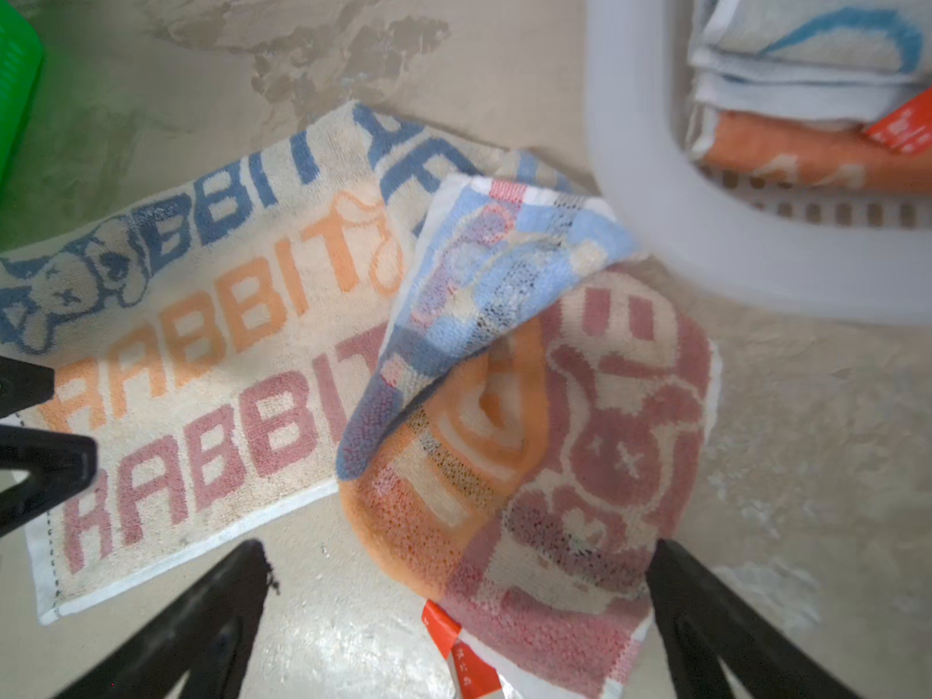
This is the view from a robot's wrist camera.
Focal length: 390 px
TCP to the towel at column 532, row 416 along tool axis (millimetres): 57
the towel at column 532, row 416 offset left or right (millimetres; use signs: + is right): +29
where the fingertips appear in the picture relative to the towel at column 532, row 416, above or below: below
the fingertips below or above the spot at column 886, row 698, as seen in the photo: above
